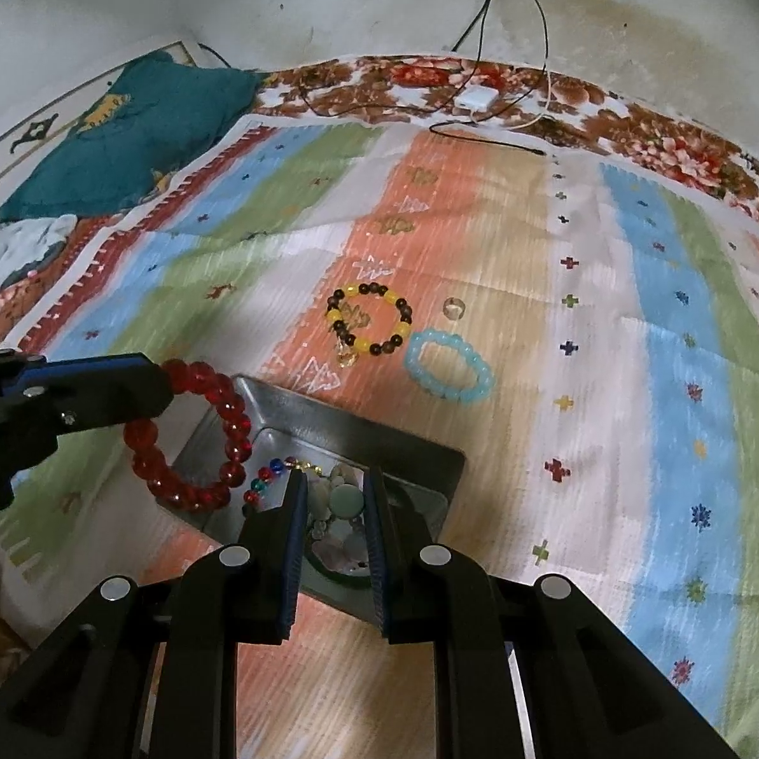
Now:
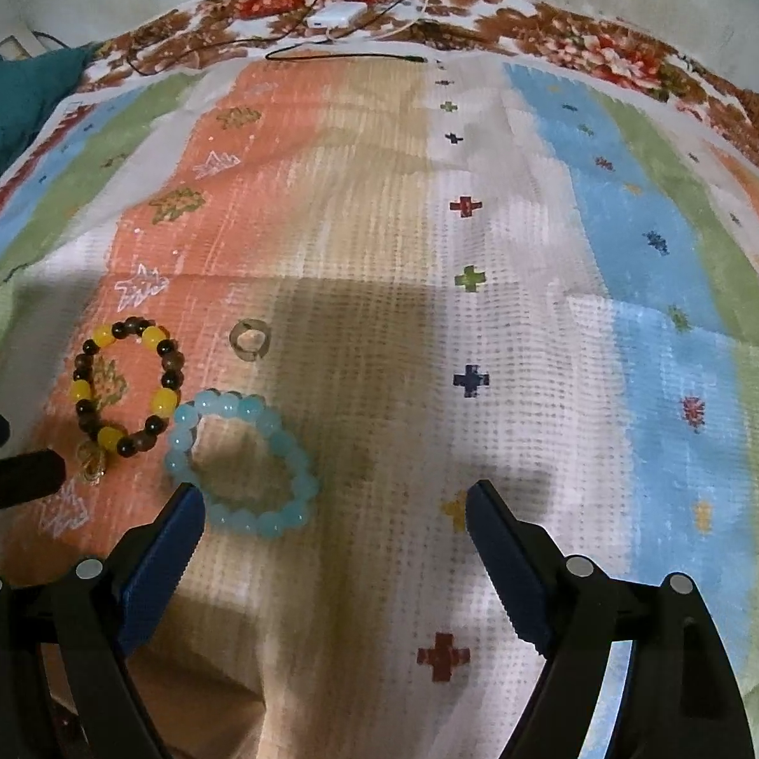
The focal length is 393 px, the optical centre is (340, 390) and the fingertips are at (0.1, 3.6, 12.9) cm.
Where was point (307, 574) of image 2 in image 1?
[485, 422]
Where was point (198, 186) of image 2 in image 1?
[406, 217]
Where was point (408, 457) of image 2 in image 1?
[537, 377]
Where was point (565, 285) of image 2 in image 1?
[621, 311]
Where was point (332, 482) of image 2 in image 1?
[500, 381]
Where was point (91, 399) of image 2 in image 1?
[343, 322]
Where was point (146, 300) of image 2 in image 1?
[379, 277]
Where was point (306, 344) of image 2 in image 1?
[484, 317]
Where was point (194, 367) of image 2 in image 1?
[419, 317]
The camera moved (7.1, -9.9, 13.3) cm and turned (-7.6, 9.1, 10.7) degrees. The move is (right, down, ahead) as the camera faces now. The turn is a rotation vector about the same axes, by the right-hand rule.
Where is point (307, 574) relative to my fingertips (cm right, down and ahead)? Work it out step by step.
Same point in image 1: (485, 422)
Lens distortion: noticeable, but triangulation still works here
With the camera's turn undone = (485, 422) rotated by (7.6, -9.1, -10.7) degrees = (416, 349)
Disparity in y = 349 - 574 = -225 px
Pixels from centre = 349 - 390 = -41 px
Depth = (focal length * move down - pixels from centre * move ahead) / disparity = (393 * (-9.9) - (-41) * 13.3) / (-225) = (-3890.7 - (-545.3)) / (-225) = -3345.4 / (-225) = 14.9 cm
Right of the camera ≈ -1.4 cm
Down from the camera ≈ 7.7 cm
From the fingertips = (right, down, depth) - fingertips = (-1.4, 7.7, 14.9) - (0.1, 3.6, 12.9) = (-1.5, 4.1, 2.0) cm
Between the fingers? no
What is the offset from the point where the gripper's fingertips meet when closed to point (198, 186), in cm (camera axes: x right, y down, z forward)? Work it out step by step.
Same point in image 1: (406, 217)
Lens distortion: too large to triangulate
Depth by eye ≈ 23.8 cm
Right of the camera ≈ -10.0 cm
Down from the camera ≈ -14.5 cm
From the fingertips = (right, down, depth) - fingertips = (-10.0, -14.5, 23.8) - (0.1, 3.6, 12.9) = (-10.1, -18.1, 10.9) cm
Between the fingers? no
